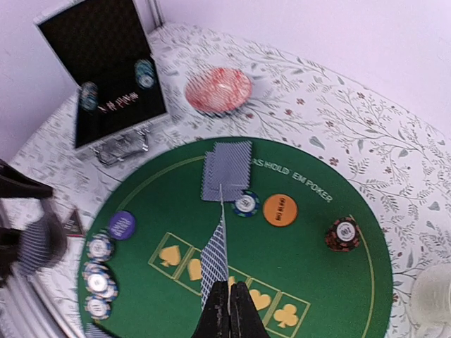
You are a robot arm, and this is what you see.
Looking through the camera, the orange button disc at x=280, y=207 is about 0.339 m away.
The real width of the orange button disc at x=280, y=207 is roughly 0.050 m.
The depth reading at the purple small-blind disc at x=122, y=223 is 0.344 m.
